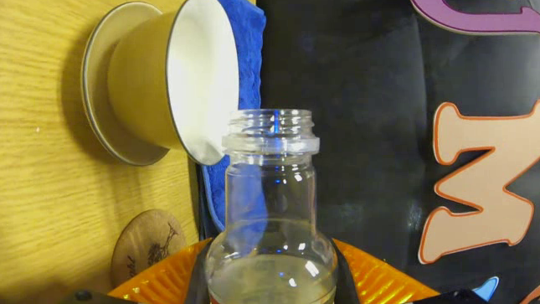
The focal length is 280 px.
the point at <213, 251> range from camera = 11 cm
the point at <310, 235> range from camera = 10 cm
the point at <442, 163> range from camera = 43 cm
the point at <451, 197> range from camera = 43 cm
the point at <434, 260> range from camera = 45 cm
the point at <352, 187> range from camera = 48 cm
